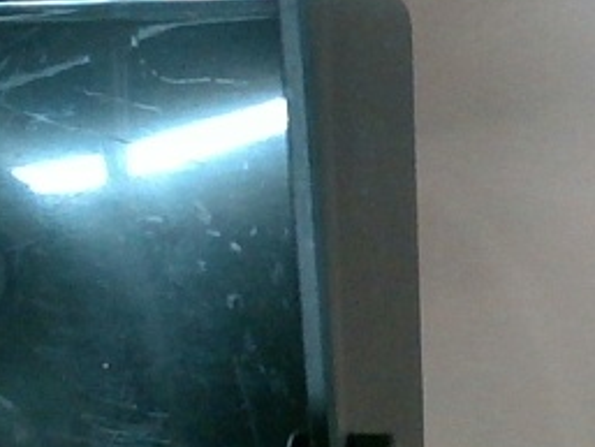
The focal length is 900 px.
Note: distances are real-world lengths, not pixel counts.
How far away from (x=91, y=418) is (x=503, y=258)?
0.145 meters

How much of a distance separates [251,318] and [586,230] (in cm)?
13.1

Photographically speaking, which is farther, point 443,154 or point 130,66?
point 443,154

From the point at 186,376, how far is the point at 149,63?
86 mm

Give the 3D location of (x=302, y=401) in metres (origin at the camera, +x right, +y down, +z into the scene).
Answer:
(0.002, 0.044, 0.230)

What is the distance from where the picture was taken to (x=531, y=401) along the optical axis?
1.091 feet

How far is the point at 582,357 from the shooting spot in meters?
0.322

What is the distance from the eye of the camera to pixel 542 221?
30.7 cm

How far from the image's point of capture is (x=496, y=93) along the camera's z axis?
0.294 metres

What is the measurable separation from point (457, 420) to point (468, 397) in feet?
0.036

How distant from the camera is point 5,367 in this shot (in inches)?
11.15

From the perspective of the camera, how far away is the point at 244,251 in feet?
0.789

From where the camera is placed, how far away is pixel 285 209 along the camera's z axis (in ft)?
0.757

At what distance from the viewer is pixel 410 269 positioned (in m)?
0.216

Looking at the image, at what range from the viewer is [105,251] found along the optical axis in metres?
0.259

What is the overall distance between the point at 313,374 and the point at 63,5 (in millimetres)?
150

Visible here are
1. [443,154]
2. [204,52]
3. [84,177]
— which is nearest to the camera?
[204,52]

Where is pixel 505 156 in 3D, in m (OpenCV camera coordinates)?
(0.072, -0.023, 0.301)

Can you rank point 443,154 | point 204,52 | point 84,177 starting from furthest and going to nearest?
point 443,154 → point 84,177 → point 204,52

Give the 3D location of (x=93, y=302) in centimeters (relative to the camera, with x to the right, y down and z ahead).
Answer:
(-5.7, 2.2, 26.5)

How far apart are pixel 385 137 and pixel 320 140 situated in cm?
5.6

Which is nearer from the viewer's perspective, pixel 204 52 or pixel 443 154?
pixel 204 52
